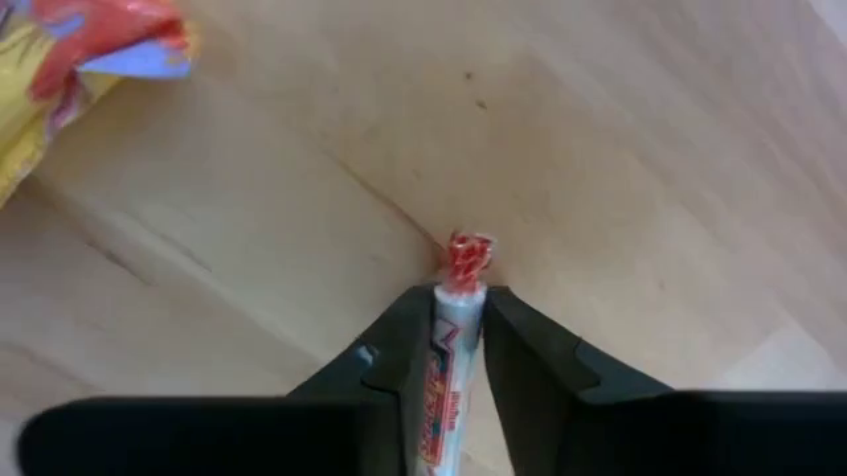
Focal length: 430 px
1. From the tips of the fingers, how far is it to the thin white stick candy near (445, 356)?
Something like 0.8 in.
